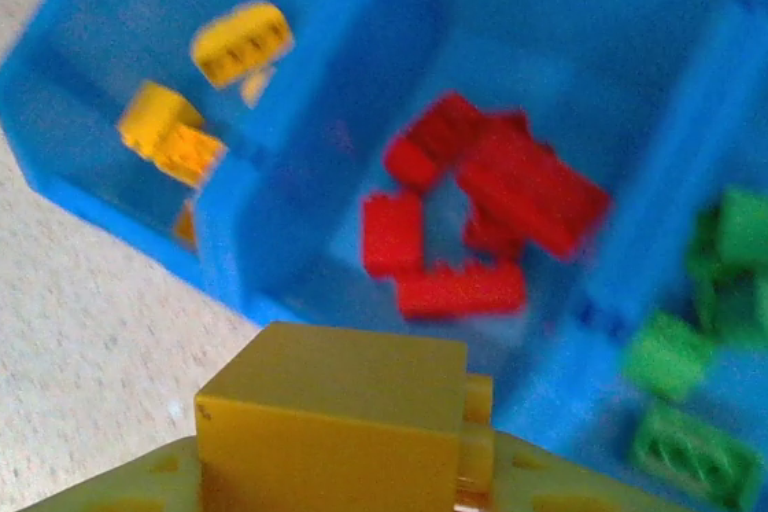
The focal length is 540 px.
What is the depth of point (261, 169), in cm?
22.5
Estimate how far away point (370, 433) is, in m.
0.072
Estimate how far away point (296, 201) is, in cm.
26.4
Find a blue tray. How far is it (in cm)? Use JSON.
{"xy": [630, 47], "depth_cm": 27.9}
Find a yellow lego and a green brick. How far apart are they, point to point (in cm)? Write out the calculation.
Yellow lego: pixel (240, 43), depth ≈ 34.5 cm
Green brick: pixel (675, 448), depth ≈ 24.8 cm
Gap across the image ≈ 31.8 cm
Depth gap = 34.5 − 24.8 = 9.7 cm
Total distance = √(gap across the image² + depth gap²) = √(31.8² + 9.7²) = 33.2 cm
